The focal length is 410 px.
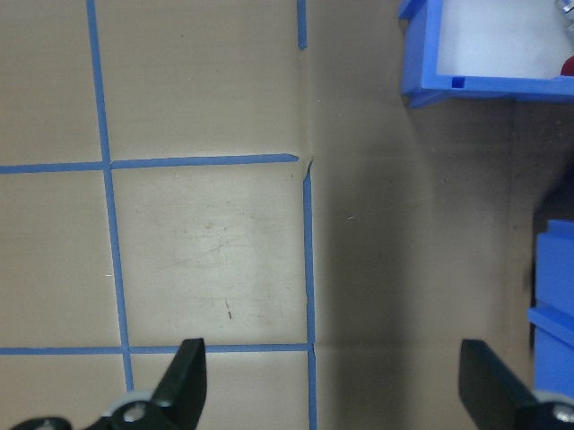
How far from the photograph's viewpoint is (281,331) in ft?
1.728

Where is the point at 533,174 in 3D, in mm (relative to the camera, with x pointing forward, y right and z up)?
(482, 282, 48)

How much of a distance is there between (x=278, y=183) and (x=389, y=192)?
13.3 cm

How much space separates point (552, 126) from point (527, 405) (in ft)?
1.531

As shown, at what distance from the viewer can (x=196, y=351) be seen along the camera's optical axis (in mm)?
132

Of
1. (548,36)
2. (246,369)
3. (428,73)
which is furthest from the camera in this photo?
(246,369)

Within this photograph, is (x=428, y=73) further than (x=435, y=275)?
No

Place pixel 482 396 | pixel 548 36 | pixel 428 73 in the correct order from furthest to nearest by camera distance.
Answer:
pixel 548 36
pixel 428 73
pixel 482 396

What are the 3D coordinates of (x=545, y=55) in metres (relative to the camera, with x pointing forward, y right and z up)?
(0.441, 0.272, 0.171)

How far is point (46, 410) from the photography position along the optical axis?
56.1 centimetres

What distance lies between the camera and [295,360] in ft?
1.744

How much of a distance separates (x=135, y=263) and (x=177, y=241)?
61 mm

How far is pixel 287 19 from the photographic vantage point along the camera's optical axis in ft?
1.541

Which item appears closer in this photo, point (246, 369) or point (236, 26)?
point (236, 26)

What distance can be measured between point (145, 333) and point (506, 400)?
1.655 feet

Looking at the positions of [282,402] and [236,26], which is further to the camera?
[282,402]

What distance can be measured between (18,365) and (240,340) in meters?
0.304

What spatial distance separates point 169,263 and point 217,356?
13.6 centimetres

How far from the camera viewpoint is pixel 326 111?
48.3 cm

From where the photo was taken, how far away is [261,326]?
52.7 centimetres

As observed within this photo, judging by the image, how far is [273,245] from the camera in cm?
51.0

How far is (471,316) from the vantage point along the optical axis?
1.679 ft

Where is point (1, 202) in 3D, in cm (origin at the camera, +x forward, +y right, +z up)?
(51.9, -36.3, 1.6)
